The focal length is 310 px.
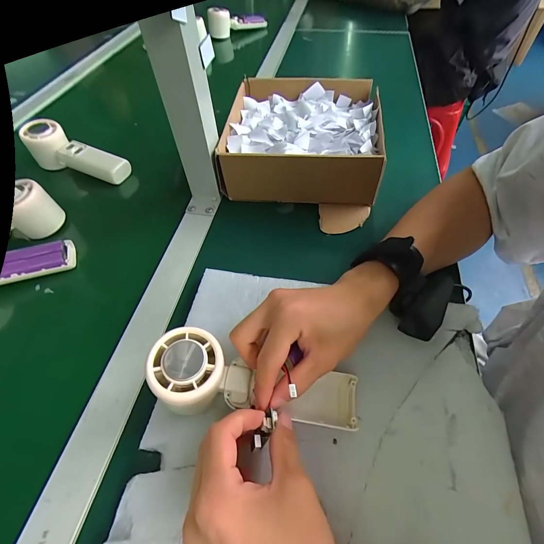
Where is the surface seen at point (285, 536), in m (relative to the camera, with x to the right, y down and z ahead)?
(0.007, 0.136, 0.158)

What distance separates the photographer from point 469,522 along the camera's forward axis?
0.685 ft

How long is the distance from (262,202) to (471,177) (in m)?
0.24

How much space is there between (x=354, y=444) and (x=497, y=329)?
22.6cm

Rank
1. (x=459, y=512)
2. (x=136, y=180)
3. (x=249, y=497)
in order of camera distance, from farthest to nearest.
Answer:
(x=136, y=180)
(x=459, y=512)
(x=249, y=497)

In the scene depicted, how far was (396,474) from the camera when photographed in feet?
0.75

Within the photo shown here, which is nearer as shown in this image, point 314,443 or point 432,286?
point 314,443

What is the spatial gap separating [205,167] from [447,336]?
33.1 centimetres

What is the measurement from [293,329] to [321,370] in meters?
0.04

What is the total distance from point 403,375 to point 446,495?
3.38 inches

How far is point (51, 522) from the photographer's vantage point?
22.4cm

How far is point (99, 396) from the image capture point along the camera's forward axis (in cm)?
27.4

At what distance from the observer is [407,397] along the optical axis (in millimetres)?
259

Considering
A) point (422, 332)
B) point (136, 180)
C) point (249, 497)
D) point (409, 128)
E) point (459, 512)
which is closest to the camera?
point (249, 497)

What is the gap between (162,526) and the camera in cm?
21.3

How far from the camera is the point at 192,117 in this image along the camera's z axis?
0.34 m

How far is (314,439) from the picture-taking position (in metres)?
0.24

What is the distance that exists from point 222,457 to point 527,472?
0.720ft

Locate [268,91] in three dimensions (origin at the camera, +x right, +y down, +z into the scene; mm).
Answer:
(-5, -293, 497)

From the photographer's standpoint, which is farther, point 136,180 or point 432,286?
point 136,180

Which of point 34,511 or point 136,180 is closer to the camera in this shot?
point 34,511

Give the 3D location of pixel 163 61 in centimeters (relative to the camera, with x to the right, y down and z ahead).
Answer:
(-10.3, -19.9, 29.1)

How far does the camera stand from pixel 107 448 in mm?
255
